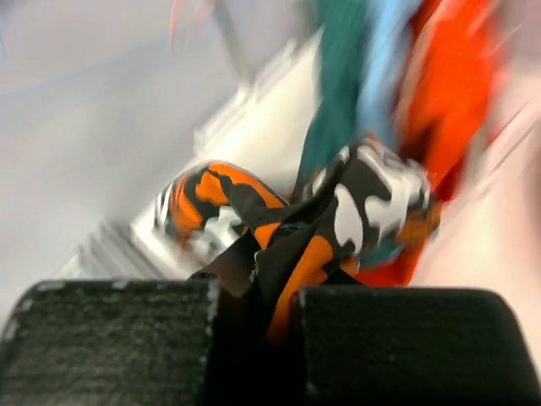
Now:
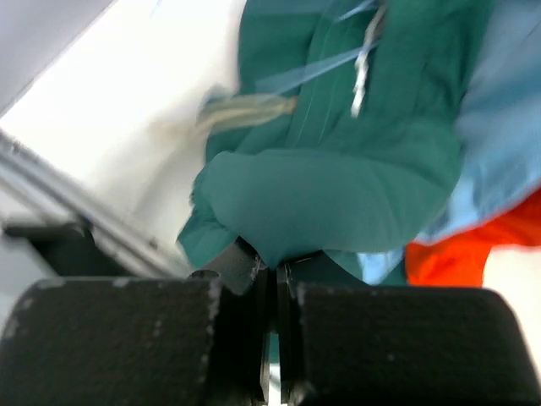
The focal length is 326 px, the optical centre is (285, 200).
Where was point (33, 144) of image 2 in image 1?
[150, 244]
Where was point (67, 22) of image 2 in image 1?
[172, 175]
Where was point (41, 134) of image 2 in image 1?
[155, 238]
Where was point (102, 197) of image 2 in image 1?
[180, 276]
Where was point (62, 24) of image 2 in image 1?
[170, 177]
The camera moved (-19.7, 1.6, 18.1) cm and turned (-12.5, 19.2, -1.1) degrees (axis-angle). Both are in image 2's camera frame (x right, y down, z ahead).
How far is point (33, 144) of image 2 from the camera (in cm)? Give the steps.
In image 1: (150, 244)
Lens distortion: too large to triangulate
Depth by eye ≈ 37.9 cm
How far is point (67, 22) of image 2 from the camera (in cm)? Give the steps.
In image 1: (172, 175)
Lens distortion: too large to triangulate
Depth by eye ≈ 39.9 cm
